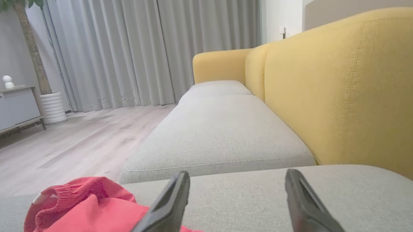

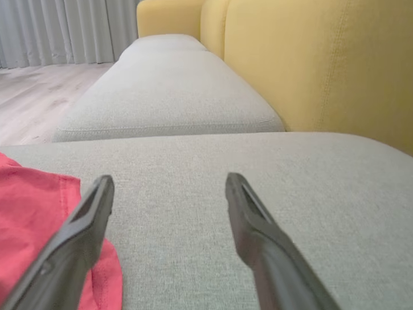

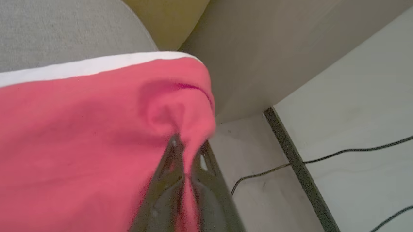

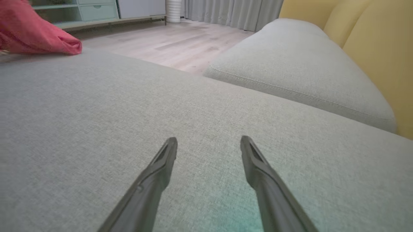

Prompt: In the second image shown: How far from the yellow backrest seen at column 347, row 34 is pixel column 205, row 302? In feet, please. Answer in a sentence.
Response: The actual distance between pixel column 205, row 302 and the yellow backrest seen at column 347, row 34 is close to 2 ft.

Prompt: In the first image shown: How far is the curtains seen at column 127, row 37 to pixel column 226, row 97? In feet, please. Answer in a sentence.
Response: The Euclidean distance from the curtains seen at column 127, row 37 to pixel column 226, row 97 measures 9 ft.

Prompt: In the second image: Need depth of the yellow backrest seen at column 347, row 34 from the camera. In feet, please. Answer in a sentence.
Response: Looking through the camera, the yellow backrest seen at column 347, row 34 is about 2 ft away.

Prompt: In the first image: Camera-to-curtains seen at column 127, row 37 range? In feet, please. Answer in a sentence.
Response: Seen from the camera, the curtains seen at column 127, row 37 lie at a depth of 12 ft.

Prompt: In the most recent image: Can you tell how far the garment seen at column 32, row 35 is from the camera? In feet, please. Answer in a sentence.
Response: As far as I can tell, the garment seen at column 32, row 35 is 1 ft from the camera.

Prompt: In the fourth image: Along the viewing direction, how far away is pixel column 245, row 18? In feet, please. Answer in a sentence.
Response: In camera coordinates, pixel column 245, row 18 has a depth of 10 ft.

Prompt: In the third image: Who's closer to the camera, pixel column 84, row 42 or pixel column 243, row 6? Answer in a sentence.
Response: When pixel column 84, row 42 and pixel column 243, row 6 are compared by distance to the camera, the closer is pixel column 84, row 42.

